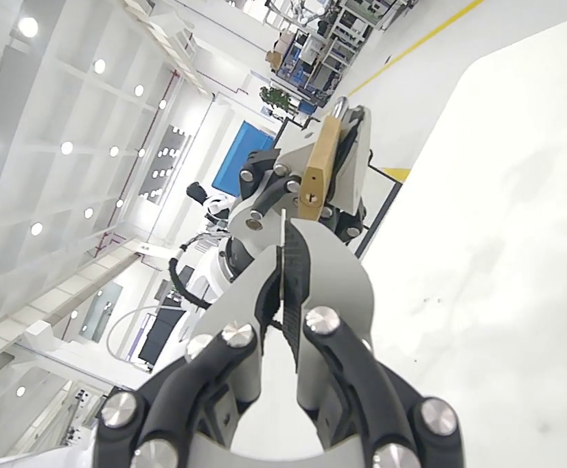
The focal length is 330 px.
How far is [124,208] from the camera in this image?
552.8 centimetres

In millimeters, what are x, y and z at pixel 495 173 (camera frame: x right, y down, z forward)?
(224, -65, 355)

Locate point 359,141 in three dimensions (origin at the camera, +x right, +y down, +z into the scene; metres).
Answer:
(0.035, -0.043, 0.153)

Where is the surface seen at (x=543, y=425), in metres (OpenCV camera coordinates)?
(0.167, 0.123, 0.208)

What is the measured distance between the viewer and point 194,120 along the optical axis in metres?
5.695

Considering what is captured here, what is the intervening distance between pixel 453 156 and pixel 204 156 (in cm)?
575.1

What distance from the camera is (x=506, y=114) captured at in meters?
0.377

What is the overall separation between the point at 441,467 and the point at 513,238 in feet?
0.956

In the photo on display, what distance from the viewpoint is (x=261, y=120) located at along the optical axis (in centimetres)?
589.5

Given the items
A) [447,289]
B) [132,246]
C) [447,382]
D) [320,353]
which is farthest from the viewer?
[132,246]

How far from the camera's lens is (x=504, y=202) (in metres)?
0.327

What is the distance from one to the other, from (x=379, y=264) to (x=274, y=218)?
347 millimetres

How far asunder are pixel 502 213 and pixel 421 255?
11.1 centimetres

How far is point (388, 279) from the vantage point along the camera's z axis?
18.30 inches

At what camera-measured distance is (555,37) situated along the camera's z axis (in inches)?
13.65

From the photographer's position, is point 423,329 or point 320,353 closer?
point 320,353

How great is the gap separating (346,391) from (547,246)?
271mm

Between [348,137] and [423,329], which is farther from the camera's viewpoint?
[423,329]

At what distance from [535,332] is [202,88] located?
621.1cm

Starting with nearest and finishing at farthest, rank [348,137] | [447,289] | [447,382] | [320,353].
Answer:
1. [320,353]
2. [348,137]
3. [447,382]
4. [447,289]

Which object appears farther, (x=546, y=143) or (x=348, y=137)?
(x=546, y=143)

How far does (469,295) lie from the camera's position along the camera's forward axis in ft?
1.042

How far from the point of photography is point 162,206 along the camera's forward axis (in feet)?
18.707
